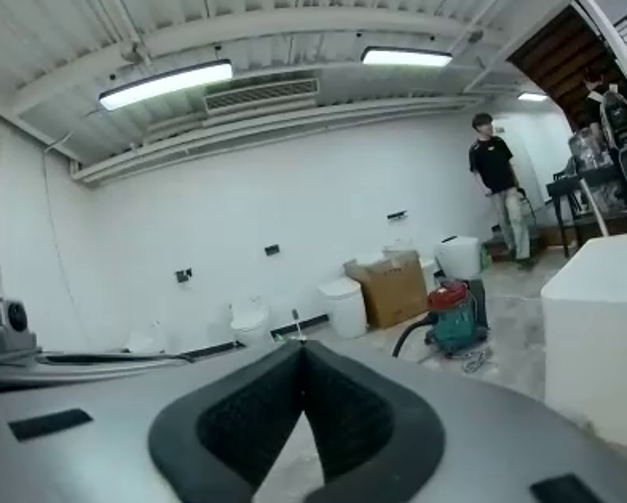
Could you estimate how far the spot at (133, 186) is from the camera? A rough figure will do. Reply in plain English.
Relative to the camera, the spot at (133, 186) sits at a depth of 2.6 m.
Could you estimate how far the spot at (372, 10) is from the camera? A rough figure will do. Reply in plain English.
Relative to the camera, the spot at (372, 10) sits at a depth of 1.6 m.
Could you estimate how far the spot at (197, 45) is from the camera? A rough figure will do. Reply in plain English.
Relative to the camera, the spot at (197, 45) sits at a depth of 1.4 m.
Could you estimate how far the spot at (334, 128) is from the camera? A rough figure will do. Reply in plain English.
Relative to the camera, the spot at (334, 128) sits at a depth of 3.1 m.
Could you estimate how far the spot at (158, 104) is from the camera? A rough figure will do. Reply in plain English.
Relative to the camera, the spot at (158, 104) sits at a depth of 2.1 m.
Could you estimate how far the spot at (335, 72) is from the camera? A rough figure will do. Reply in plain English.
Relative to the camera, the spot at (335, 72) sits at a depth of 2.5 m.
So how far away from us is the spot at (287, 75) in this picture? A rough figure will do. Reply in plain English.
The camera's distance to the spot at (287, 75) comes out to 2.2 m.
